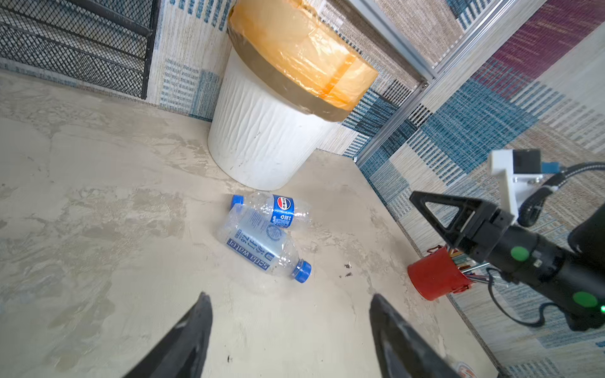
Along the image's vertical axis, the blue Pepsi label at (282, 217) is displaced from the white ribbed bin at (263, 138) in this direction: down.
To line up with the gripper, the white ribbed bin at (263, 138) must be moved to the right in this image.
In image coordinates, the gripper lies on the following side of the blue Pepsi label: right.
